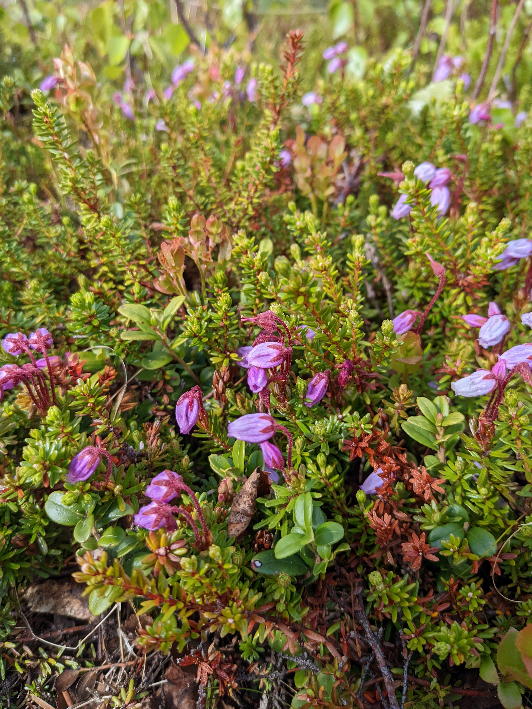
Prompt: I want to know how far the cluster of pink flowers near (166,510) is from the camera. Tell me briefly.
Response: Close to 0.111 m.

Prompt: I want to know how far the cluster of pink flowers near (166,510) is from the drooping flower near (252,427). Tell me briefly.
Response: approx 0.023 m

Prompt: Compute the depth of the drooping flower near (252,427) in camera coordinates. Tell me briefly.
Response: Approximately 0.115 m.

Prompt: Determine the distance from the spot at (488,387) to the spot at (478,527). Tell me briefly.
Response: Roughly 0.031 m.

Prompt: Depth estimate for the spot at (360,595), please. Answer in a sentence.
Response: Its depth is about 0.124 m.

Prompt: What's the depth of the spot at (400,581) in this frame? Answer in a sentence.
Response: It's about 0.118 m away.

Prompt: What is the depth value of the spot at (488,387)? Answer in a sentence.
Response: The depth is 0.122 m.

